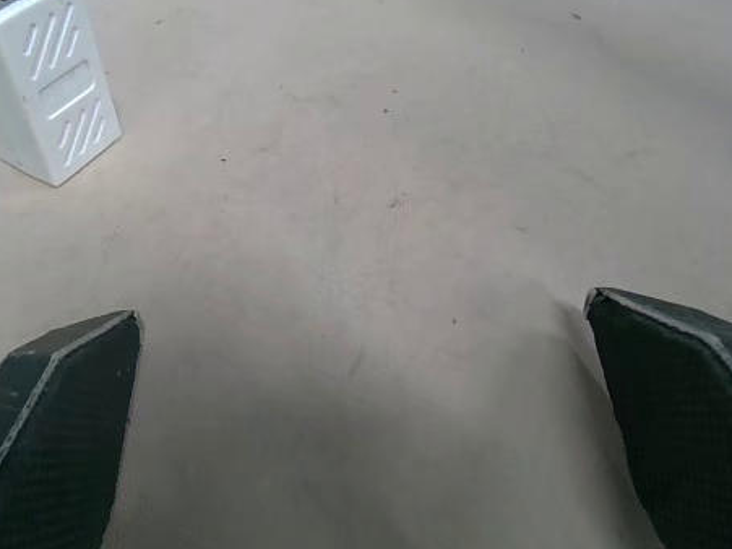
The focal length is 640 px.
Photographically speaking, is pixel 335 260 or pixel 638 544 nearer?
pixel 638 544

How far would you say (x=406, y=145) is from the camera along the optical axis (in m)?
0.137

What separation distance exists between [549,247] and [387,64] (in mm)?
64

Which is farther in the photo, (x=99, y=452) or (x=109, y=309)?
(x=109, y=309)

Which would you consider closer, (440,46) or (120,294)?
(120,294)

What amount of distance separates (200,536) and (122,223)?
0.206 feet

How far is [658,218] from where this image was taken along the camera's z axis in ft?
0.414

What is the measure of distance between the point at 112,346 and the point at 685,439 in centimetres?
7.2

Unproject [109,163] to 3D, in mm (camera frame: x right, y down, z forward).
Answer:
(-54, -23, 130)

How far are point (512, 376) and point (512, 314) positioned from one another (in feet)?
0.040

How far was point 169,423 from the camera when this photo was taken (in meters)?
0.095

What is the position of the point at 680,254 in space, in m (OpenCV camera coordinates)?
(0.056, -0.004, 0.120)

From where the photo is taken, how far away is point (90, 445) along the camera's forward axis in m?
0.075

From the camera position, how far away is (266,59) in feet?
0.509

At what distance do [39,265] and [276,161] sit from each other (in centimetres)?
5.1

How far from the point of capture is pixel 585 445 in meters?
0.097

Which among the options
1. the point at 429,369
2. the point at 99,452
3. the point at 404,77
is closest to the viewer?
the point at 99,452

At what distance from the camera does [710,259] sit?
12.0cm

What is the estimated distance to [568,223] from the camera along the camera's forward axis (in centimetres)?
12.5

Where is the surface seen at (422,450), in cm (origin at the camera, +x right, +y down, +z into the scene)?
(0.8, 2.6, 9.5)

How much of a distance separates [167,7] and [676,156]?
0.422ft

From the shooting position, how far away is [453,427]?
97 mm

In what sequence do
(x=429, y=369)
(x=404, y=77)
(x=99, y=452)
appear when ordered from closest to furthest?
(x=99, y=452) < (x=429, y=369) < (x=404, y=77)
